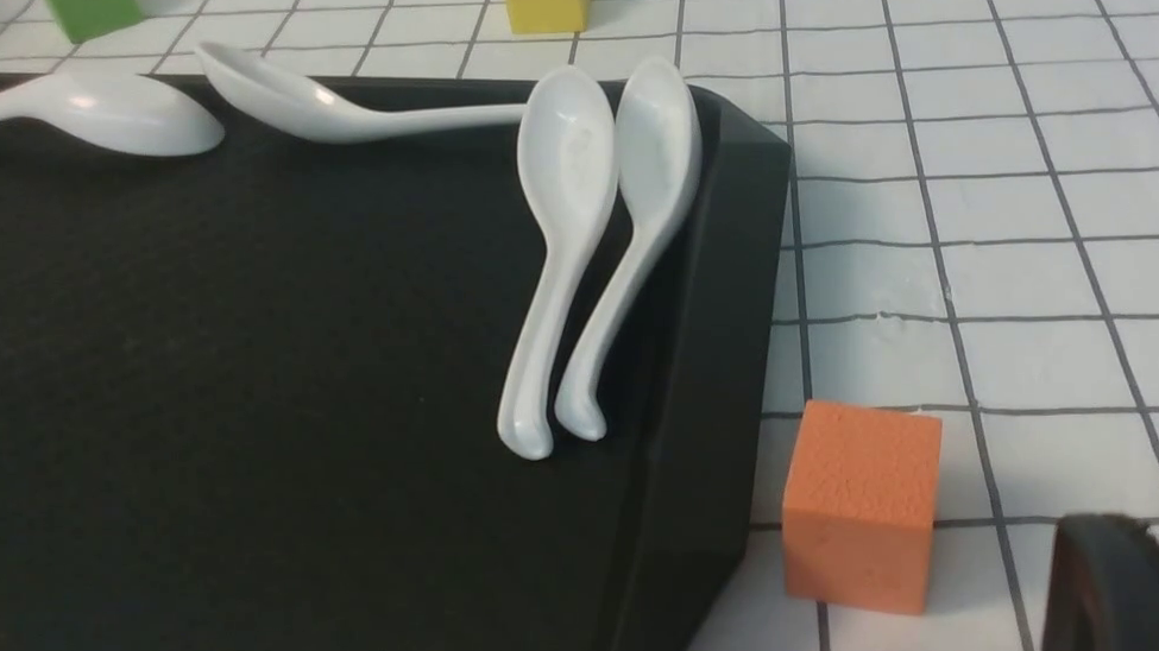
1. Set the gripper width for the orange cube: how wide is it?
Approx. 3.4 cm
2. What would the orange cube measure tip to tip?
Approx. 4.8 cm
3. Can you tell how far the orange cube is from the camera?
Approx. 25.3 cm
